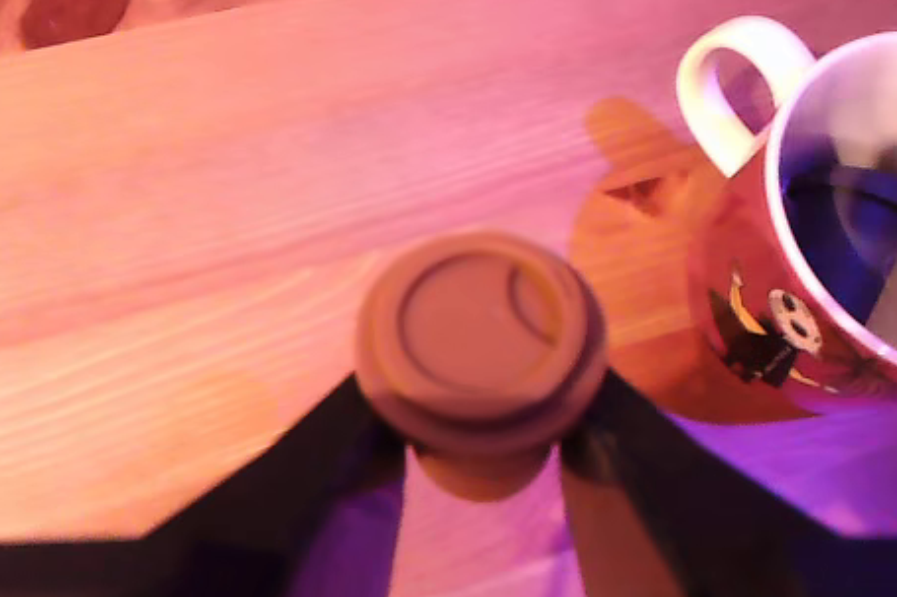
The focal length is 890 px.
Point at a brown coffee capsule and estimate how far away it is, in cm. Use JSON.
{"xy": [483, 339], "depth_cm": 10.4}
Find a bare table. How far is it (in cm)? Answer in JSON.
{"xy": [298, 83], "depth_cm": 28.4}
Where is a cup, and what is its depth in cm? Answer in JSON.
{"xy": [791, 300], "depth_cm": 19.3}
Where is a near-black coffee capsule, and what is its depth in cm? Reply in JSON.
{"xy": [852, 231], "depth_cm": 23.6}
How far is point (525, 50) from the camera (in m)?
0.29
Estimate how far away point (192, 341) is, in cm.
25.1
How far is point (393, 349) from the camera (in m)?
0.10
